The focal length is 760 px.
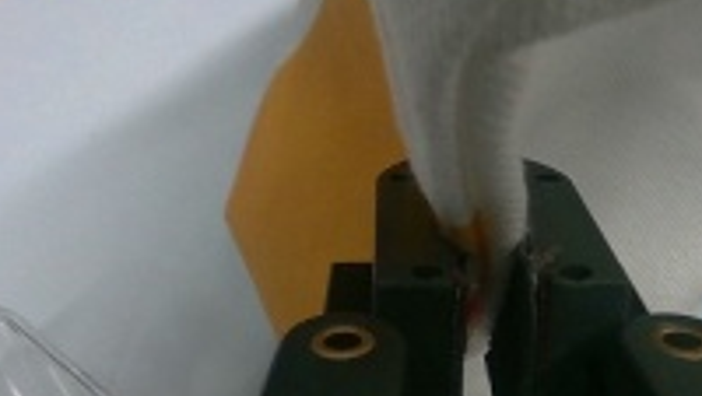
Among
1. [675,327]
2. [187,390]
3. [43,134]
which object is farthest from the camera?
[43,134]

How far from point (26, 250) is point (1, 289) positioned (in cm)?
1.6

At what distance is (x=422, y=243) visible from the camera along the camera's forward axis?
9.0 cm

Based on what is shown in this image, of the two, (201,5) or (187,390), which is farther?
(201,5)

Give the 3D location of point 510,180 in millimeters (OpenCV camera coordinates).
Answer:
(19, -2, 90)

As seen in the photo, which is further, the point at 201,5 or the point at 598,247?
the point at 201,5

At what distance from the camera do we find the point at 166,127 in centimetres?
30.8

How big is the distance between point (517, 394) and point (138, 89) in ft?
0.88

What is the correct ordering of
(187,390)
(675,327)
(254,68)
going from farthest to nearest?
(254,68) → (187,390) → (675,327)

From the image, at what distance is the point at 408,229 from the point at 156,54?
0.876 ft

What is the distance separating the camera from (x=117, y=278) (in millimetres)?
263

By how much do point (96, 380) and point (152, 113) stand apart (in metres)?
0.12

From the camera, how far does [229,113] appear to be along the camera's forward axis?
315mm

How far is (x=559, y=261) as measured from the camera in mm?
82

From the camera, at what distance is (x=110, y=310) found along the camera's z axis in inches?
10.09

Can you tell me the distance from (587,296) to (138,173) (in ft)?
0.79

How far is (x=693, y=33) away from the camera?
12.8 centimetres

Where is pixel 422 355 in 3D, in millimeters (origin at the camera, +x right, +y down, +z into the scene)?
(8, 17, 81)

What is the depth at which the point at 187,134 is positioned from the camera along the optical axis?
0.31 metres

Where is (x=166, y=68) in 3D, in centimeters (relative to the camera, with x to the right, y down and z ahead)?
(-7.8, -5.5, 33.0)

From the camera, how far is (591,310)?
0.253 ft

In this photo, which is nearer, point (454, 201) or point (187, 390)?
point (454, 201)
